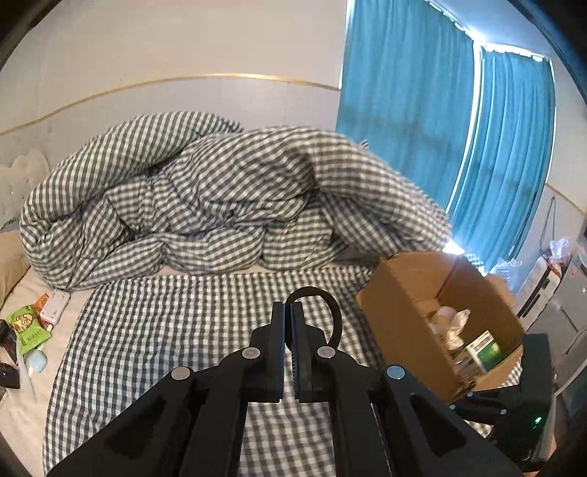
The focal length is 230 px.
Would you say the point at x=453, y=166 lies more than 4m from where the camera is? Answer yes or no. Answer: No
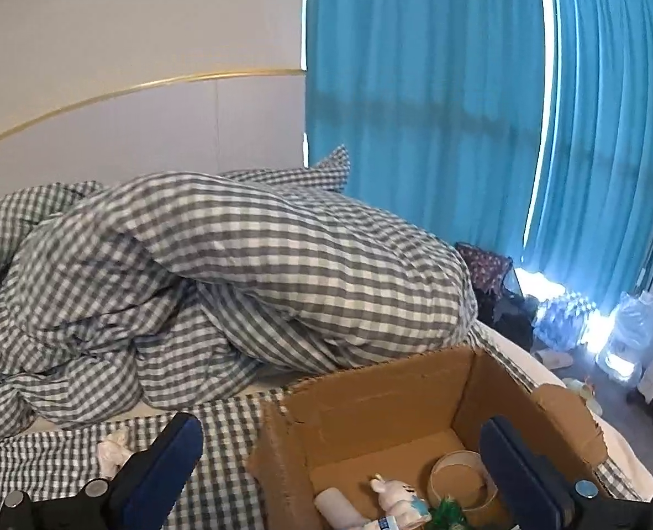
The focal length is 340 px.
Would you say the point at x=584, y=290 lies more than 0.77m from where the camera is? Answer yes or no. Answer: Yes
